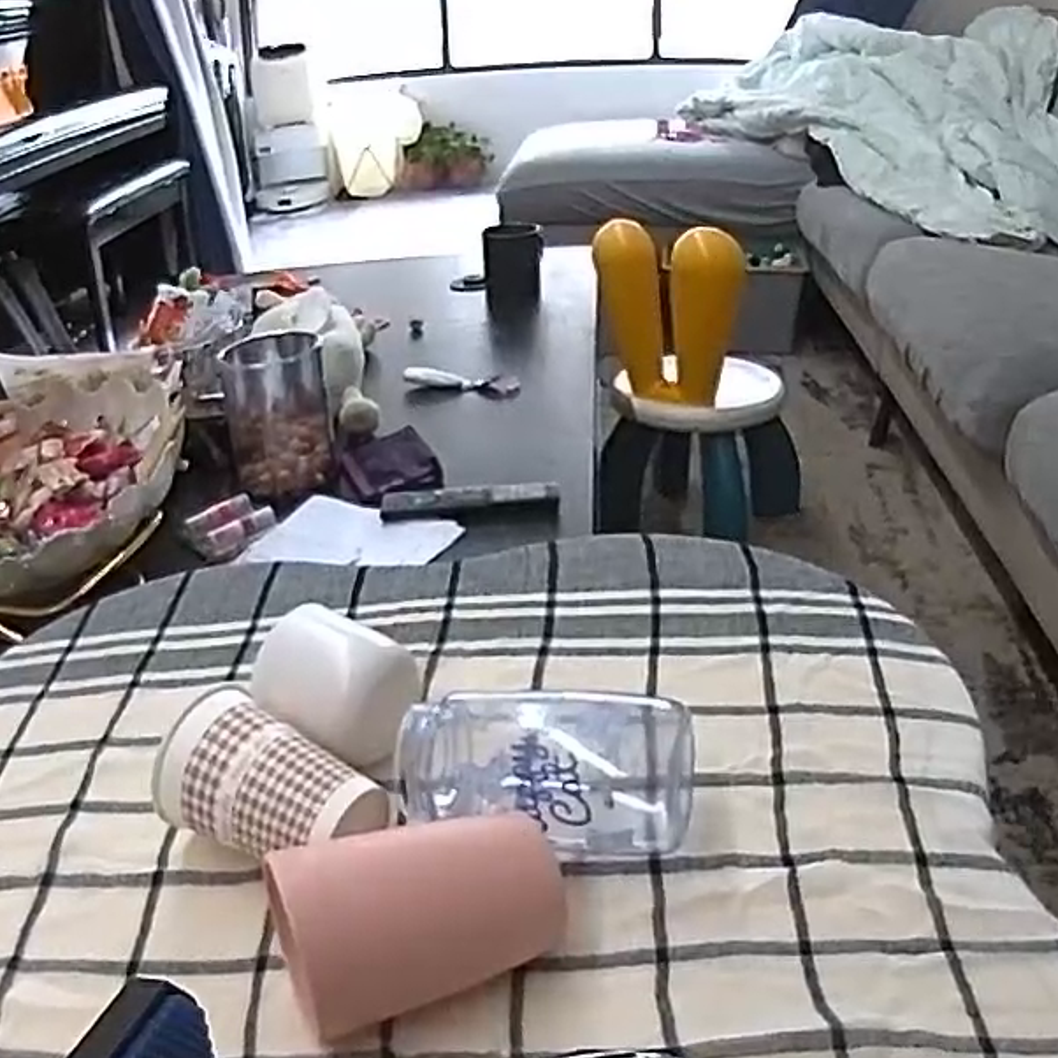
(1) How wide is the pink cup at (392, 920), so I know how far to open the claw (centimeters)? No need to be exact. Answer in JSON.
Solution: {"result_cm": 7}
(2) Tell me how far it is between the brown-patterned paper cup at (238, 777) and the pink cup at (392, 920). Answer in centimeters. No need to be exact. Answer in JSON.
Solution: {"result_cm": 11}
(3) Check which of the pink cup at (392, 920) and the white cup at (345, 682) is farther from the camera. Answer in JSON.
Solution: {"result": "white cup"}
